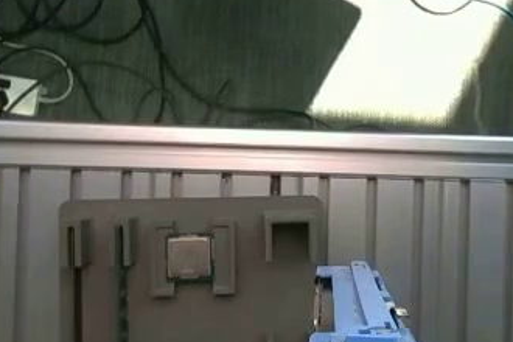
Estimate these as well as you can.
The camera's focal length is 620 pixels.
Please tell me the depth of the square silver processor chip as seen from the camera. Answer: 47.8 centimeters
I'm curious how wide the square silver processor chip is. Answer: 3.3 centimeters
